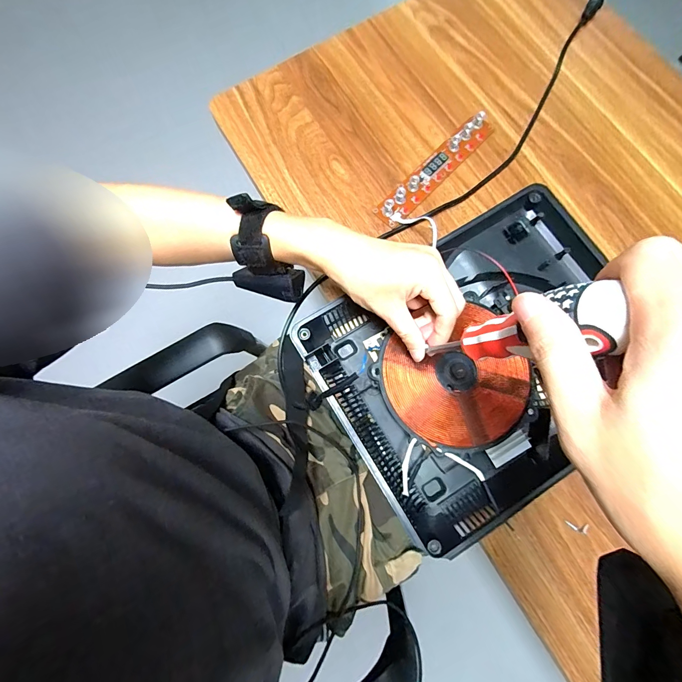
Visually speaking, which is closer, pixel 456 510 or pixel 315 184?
pixel 456 510

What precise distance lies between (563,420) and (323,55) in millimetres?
616

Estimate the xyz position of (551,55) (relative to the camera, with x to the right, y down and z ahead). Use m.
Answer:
(0.308, -0.416, 0.512)

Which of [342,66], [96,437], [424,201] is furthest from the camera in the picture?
[342,66]

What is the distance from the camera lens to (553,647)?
0.359 metres

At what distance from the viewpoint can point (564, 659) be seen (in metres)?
0.357

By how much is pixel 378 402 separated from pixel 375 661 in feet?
1.204

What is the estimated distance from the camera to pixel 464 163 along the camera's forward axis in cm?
48.0

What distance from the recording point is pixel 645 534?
11.6 centimetres

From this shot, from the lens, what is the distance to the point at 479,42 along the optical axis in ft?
1.734

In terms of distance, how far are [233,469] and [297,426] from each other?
17.2cm

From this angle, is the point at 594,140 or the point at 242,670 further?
the point at 594,140

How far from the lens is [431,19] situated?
21.18 inches

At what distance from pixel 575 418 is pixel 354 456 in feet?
1.519

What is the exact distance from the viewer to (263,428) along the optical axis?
53.2 centimetres

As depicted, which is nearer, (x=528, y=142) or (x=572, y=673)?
(x=572, y=673)

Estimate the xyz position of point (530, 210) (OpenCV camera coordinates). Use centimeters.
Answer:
(23.0, -15.9, 42.6)

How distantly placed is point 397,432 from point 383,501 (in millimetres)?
214

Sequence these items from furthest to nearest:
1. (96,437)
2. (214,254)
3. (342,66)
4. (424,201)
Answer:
(342,66) > (424,201) > (214,254) > (96,437)

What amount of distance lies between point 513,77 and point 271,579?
2.388 ft

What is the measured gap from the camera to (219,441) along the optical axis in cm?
40.0

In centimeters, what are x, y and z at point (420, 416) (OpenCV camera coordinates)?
(8.0, 7.7, 35.6)

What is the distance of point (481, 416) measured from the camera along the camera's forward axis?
13.96 inches
